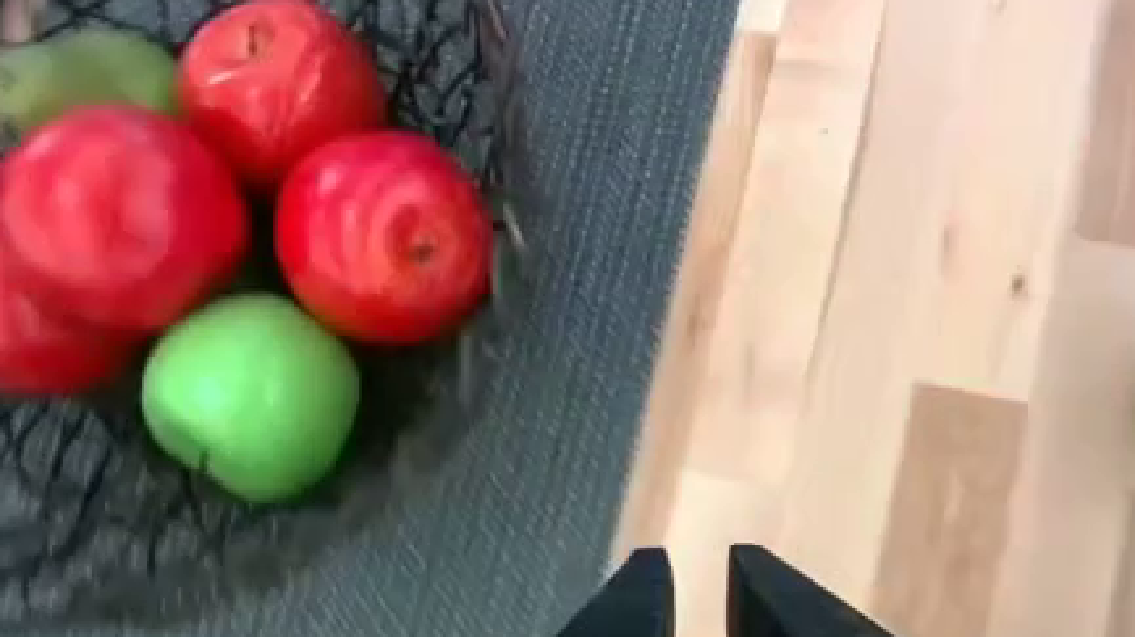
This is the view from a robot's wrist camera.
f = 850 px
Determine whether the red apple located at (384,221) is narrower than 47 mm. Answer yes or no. No.
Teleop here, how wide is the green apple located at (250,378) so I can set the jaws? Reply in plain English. My estimate is 76 mm.
